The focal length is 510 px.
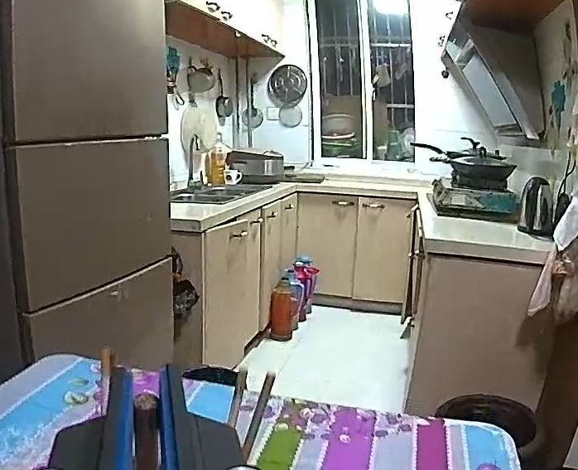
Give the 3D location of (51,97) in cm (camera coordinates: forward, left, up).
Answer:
(93.0, 47.0, 29.0)

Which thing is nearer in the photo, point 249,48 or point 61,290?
point 61,290

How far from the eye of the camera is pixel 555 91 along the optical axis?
1801 mm

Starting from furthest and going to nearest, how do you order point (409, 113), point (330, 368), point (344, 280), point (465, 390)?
point (409, 113) > point (344, 280) > point (330, 368) > point (465, 390)

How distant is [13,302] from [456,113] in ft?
10.038

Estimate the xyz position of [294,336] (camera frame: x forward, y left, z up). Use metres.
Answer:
(2.849, -0.041, -0.569)

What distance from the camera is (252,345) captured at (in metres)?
2.677

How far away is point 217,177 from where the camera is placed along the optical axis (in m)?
3.062

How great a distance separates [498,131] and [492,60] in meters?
0.620

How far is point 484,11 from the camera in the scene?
1855mm

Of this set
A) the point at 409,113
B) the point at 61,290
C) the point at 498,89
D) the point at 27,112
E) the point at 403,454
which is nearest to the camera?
the point at 403,454

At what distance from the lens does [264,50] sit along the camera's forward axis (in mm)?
3200

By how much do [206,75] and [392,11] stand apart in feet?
4.811

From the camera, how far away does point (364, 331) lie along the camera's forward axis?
2956 millimetres

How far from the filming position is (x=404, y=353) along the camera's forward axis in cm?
265.7

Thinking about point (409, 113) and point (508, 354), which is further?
point (409, 113)

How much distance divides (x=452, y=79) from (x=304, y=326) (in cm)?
191.2

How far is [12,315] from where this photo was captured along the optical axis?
940 millimetres

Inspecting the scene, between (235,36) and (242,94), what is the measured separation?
87.4 centimetres

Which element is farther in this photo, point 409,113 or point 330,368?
point 409,113

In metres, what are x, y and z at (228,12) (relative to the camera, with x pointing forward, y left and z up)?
(2.349, 0.248, 1.104)

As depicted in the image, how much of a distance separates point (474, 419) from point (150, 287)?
1.166m

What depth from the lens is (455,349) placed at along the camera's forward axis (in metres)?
1.683
